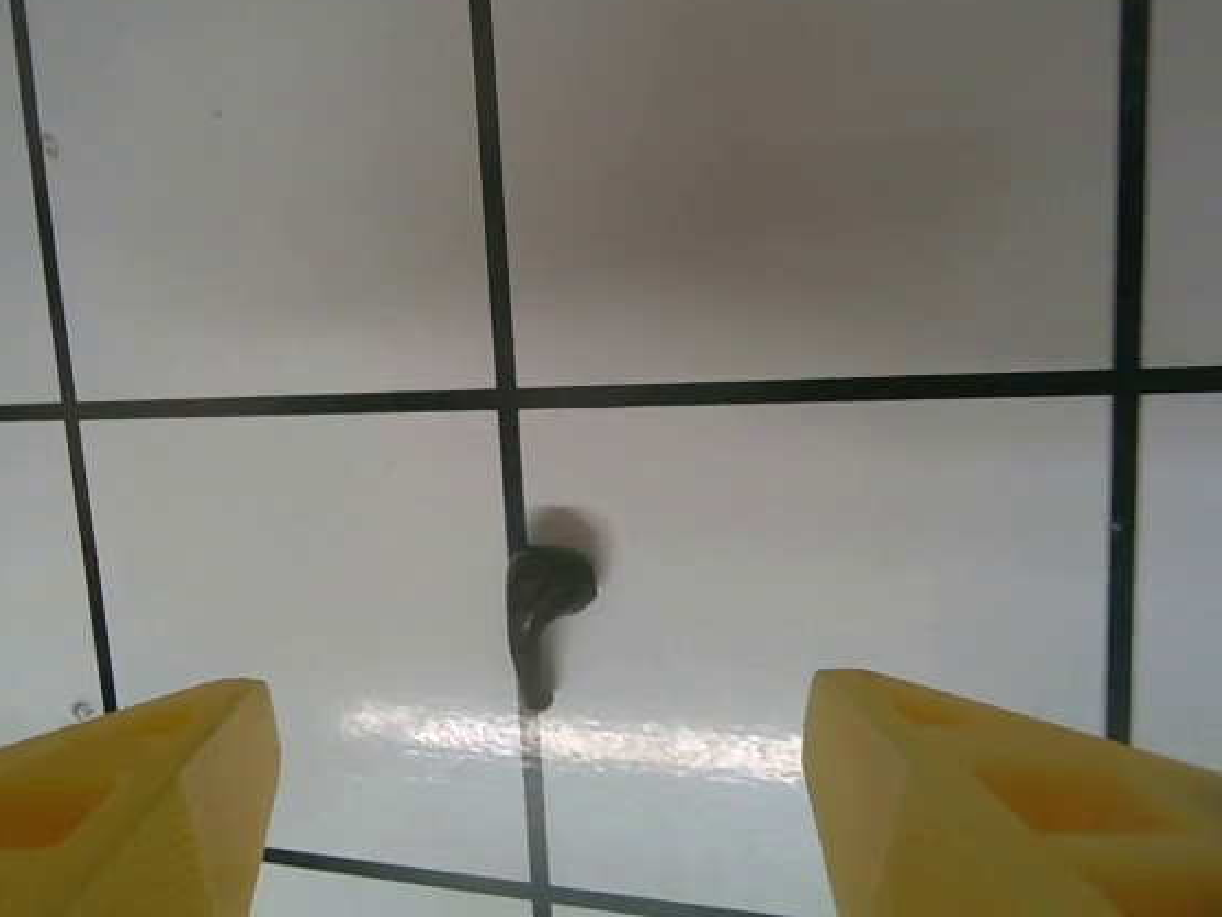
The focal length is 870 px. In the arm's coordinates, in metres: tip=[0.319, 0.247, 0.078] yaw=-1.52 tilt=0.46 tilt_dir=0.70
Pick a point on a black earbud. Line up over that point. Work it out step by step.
Black earbud: at (542, 595)
Where the gripper would land: (640, 551)
Gap right in the picture ≈ -0.016 m
Gap up in the picture ≈ -0.007 m
Picture right, in the arm's axes = (cos(yaw), sin(yaw)) = (cos(-1.52), sin(-1.52)) = (0.051, -0.999)
Picture up, in the arm's axes = (-sin(yaw), cos(yaw)) = (0.999, 0.051)
Move = gap right * picture right + gap up * picture up = -0.016 * (0.051, -0.999) + (-0.007) * (0.999, 0.051) = (-0.008, 0.016) m
Goal = tip + move = (0.319, 0.247) + (-0.008, 0.016) = (0.311, 0.263) m
Distance to move = sqrt((-0.008)^2 + 0.016^2) = 0.018 m
Lined up before the move (within 0.02 m)? 0.018 < 0.02, so yes
